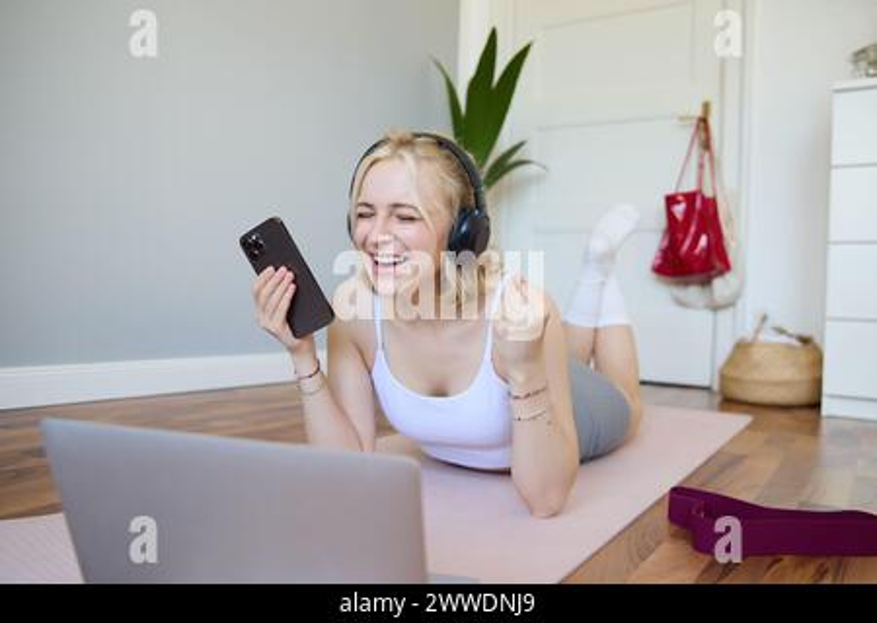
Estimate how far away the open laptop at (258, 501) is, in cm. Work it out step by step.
Endpoints: (61, 498), (422, 504)
Actual size ≈ 26.9 cm
Apparent size = √((422 − 61)² + (504 − 498)²) = 361 px
Focal length ≈ 750 px
Distance = focal length × actual size ÷ apparent size = 750 × 26.9 ÷ 361 = 55.9 cm
